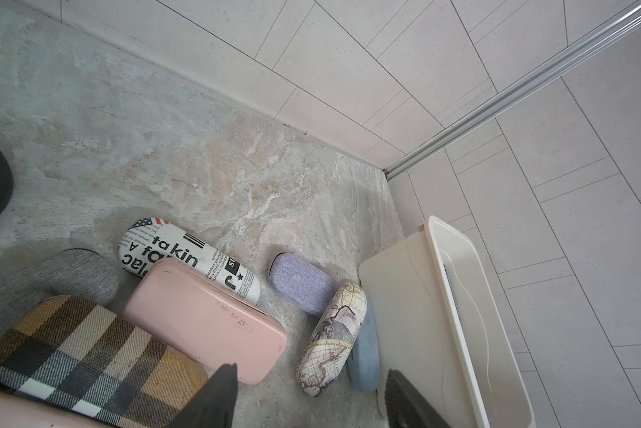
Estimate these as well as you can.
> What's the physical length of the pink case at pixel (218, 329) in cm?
About 15.9 centimetres.
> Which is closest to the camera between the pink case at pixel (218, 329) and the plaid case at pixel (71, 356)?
The plaid case.
